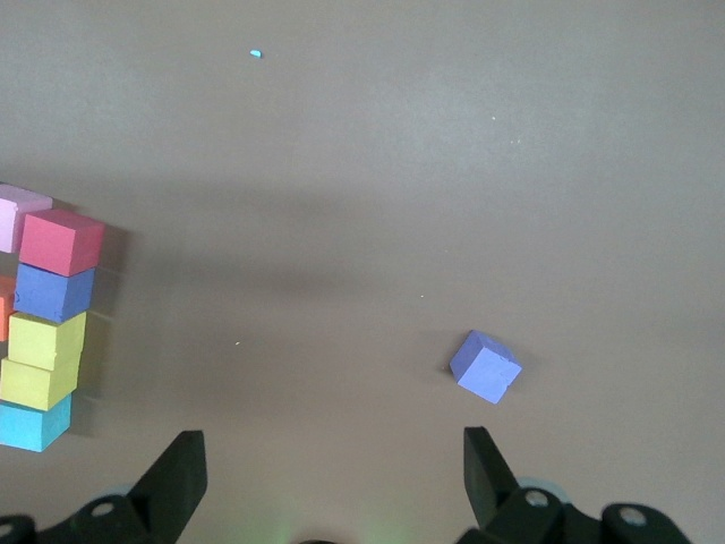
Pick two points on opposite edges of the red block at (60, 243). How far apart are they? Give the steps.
Physical size ~ 8.0 cm
Edges: (55, 273), (67, 211)
Apparent size = sqrt((67 - 55)**2 + (273 - 211)**2) = 63 px
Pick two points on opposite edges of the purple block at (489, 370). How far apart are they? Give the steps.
Physical size ~ 7.4 cm
Edges: (459, 350), (509, 384)
Apparent size = sqrt((509 - 459)**2 + (384 - 350)**2) = 60 px
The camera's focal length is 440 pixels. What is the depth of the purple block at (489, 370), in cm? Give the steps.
Distance from the camera = focal length * physical size / apparent size = 440 * 7.4 / 60 = 54.3 cm
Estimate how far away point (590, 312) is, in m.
0.574
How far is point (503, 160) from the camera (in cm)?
52.7
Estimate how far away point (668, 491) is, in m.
0.641
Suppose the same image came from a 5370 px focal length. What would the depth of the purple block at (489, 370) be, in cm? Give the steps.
Distance from the camera = focal length * physical size / apparent size = 5370 * 7.4 / 60 = 662.3 cm
